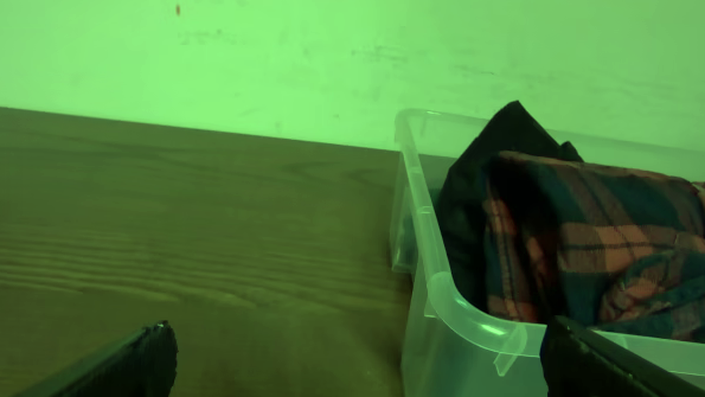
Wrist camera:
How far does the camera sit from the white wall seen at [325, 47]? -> 0.543 metres
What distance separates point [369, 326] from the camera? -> 0.315 metres
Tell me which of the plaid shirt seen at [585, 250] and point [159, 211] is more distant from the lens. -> Point [159, 211]
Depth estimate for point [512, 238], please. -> 0.251 metres
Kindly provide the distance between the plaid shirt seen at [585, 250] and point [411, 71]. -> 0.422 metres
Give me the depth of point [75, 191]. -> 0.415 metres
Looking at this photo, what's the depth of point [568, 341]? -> 0.081 metres
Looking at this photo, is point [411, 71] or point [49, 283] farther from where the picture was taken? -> Point [411, 71]
